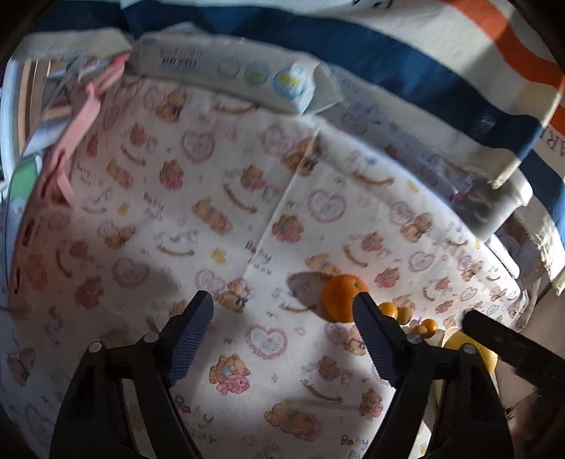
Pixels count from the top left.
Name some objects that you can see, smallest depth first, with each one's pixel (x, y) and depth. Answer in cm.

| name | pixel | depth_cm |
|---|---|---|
| white wet wipes pack | [279, 79] | 13.0 |
| orange fruit | [338, 294] | 19.6 |
| yellow fruit | [388, 309] | 21.8 |
| yellow fruit | [420, 329] | 22.0 |
| yellow fruit | [431, 325] | 22.6 |
| yellow fruit | [404, 314] | 23.3 |

